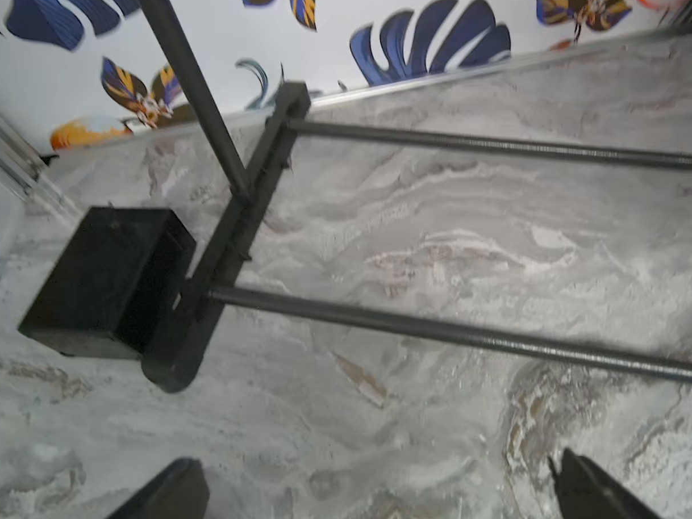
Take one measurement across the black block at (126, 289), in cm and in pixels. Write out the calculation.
Real size ≈ 8.3 cm
Edge pixels: (63, 252), (165, 312)
Size in the image = √((165 - 63)² + (312 - 252)²) = 118 px
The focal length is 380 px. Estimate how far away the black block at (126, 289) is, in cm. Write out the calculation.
Depth = focal length × real size / size in the image = 380 × 8.3 / 118 = 26.7 cm
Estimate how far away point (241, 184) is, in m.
0.32
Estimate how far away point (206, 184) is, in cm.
37.2
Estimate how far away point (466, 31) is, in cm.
43.5
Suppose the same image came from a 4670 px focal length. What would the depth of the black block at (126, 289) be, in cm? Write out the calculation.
Depth = focal length × real size / size in the image = 4670 × 8.3 / 118 = 328.5 cm
